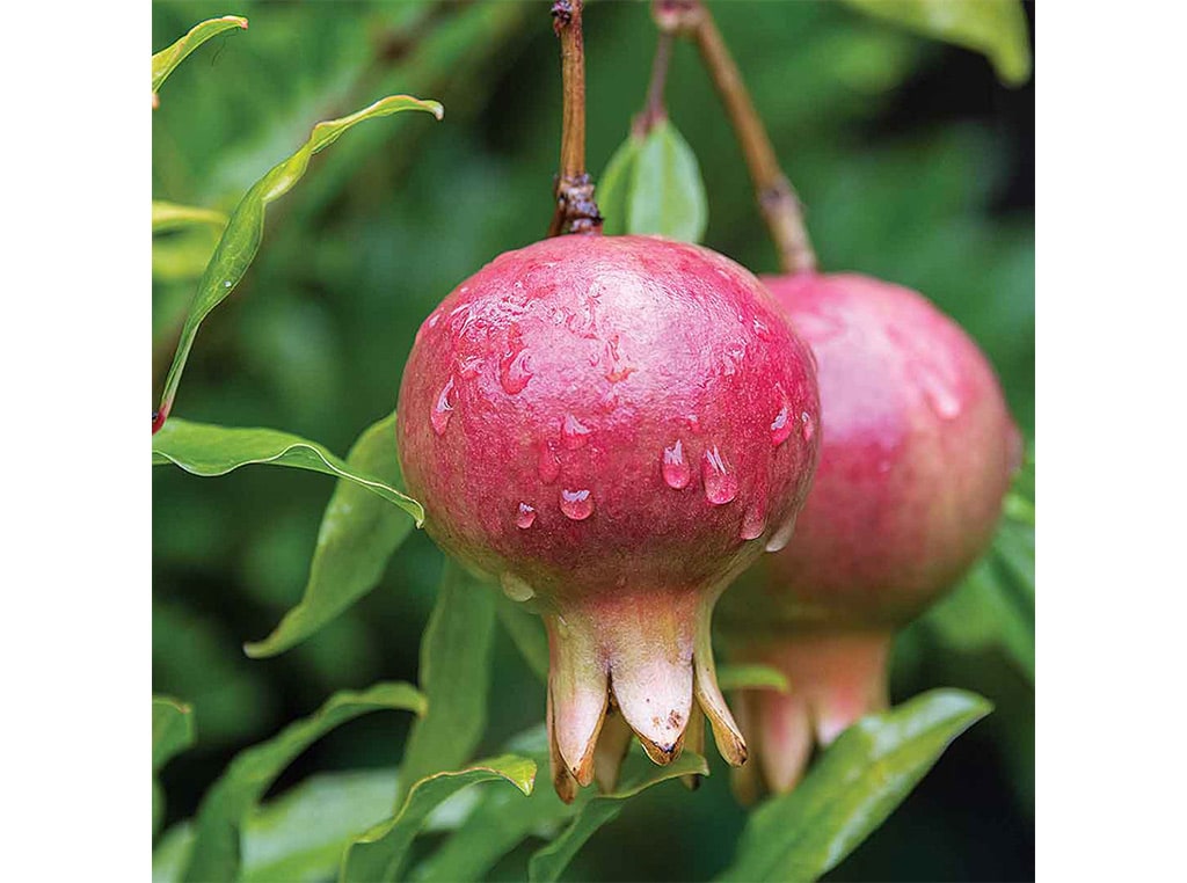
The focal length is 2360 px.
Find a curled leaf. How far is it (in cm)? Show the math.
Location: (253, 228)
Edge pixels: (153, 430), (391, 95)
Apparent span = √((391 − 153)² + (430 − 95)²) = 411 px
Actual span ≈ 5.7 cm
Distance from the camera = focal length × actual span / apparent span = 2360 × 5.7 / 411 = 32.7 cm
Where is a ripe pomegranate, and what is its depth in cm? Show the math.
Location: (612, 468)
Edge pixels: (589, 235), (660, 763)
Apparent span = √((660 − 589)² + (763 − 235)²) = 533 px
Actual span ≈ 7.1 cm
Distance from the camera = focal length × actual span / apparent span = 2360 × 7.1 / 533 = 31.4 cm
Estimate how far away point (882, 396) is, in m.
0.367
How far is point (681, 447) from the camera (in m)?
0.307
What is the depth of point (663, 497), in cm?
30.7
